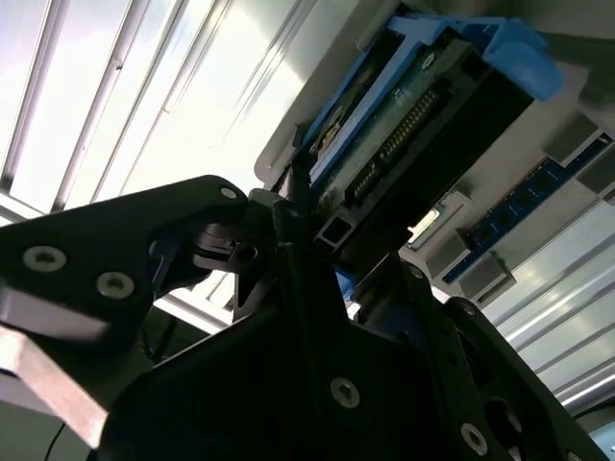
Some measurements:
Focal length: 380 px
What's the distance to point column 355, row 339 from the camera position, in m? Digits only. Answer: 0.08
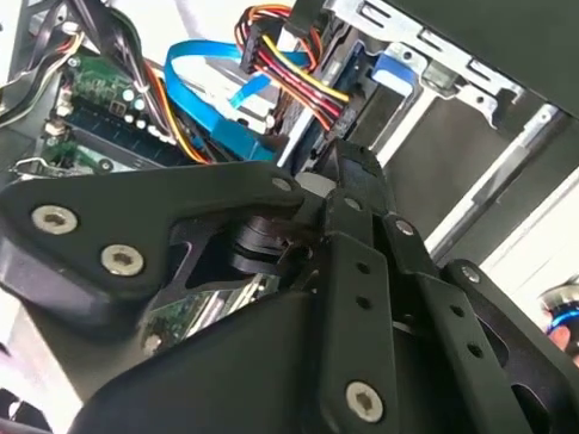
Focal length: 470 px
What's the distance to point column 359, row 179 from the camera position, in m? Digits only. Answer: 0.16
